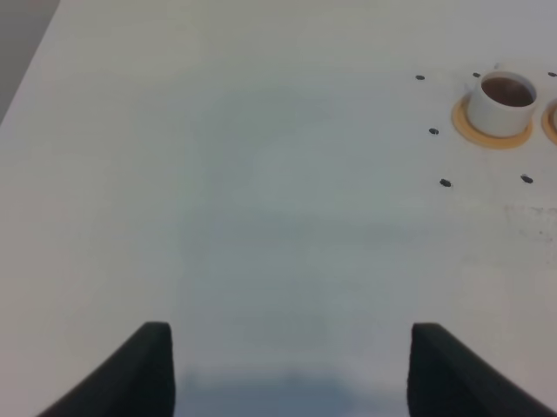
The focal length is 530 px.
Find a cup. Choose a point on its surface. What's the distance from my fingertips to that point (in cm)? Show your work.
Where the fingertips would meet: at (297, 339), depth: about 12.4 cm
Cup: at (503, 99), depth: about 43.6 cm
Ahead = object depth - fingertip depth = 43.6 - 12.4 = 31.2 cm
Right of the fingertips: about 17.7 cm
Down from the fingertips: about -12.2 cm
Distance = sqrt(ahead^2 + right^2 + down^2) = sqrt(31.2^2 + 17.7^2 + (-12.2)^2) = 37.9 cm
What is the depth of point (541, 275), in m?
0.358
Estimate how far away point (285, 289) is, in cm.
35.4
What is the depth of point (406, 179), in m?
0.413
